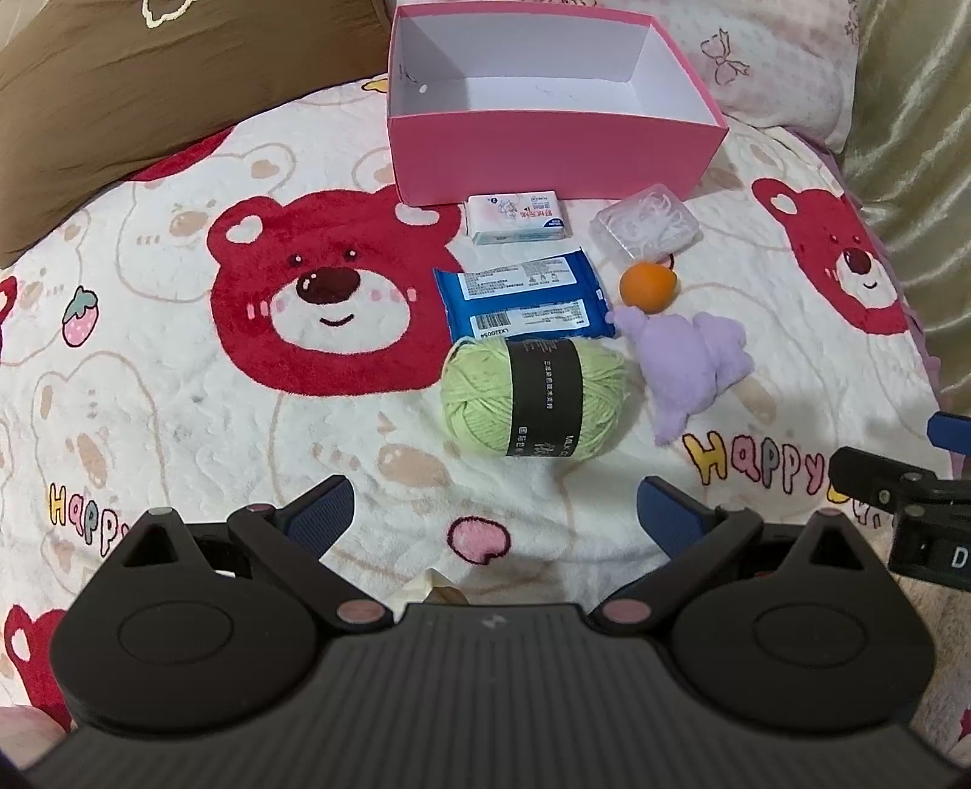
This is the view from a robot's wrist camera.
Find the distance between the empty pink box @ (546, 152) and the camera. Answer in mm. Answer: About 336 mm.
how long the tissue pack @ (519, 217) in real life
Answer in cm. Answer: About 8.4 cm.
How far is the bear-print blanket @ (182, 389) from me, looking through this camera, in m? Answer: About 0.312 m.
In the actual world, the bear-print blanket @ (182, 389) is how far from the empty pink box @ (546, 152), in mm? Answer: About 357 mm.
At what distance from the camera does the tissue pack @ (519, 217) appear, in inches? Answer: About 14.6 in.
